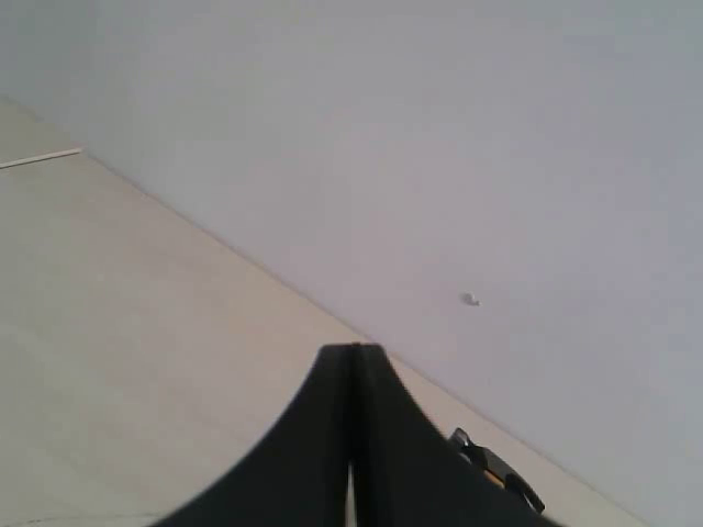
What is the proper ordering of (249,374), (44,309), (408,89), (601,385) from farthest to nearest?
1. (601,385)
2. (408,89)
3. (249,374)
4. (44,309)

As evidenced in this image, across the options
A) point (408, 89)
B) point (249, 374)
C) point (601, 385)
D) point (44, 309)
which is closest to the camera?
point (44, 309)

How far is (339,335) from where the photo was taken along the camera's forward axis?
675 mm

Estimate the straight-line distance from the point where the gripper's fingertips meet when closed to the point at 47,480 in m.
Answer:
0.291

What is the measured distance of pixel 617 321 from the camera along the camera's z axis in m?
0.639

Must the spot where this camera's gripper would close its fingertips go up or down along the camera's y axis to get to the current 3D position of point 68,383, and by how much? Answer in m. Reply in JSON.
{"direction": "down", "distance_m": 0.070}

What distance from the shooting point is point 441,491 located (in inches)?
2.59

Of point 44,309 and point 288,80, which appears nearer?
point 44,309

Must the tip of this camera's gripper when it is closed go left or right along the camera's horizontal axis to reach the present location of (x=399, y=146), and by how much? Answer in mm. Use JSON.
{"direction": "right", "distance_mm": 55}

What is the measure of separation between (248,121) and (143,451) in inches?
15.40

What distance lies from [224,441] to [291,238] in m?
0.303

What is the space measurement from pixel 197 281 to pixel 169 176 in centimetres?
16.6

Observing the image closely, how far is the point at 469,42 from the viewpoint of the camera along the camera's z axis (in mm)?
566

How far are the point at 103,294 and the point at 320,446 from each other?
46.4cm

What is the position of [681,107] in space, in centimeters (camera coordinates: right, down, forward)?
(33.4, -13.3, 55.0)

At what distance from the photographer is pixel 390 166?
2.058ft

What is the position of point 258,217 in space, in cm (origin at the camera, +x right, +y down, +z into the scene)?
(-11.4, -2.7, 67.9)

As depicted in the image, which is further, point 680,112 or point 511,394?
point 511,394

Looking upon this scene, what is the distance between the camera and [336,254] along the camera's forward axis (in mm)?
676

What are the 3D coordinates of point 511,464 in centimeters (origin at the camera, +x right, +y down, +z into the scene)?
(19.4, 27.0, 65.3)

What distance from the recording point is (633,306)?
630 millimetres

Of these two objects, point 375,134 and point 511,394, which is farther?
point 511,394

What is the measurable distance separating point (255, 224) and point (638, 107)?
448mm

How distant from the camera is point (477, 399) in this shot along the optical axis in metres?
0.706

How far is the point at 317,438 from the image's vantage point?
7.9 cm

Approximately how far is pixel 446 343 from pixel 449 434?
0.364ft

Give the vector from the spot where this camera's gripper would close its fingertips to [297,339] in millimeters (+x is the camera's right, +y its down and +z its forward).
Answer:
(-61, 81, 489)
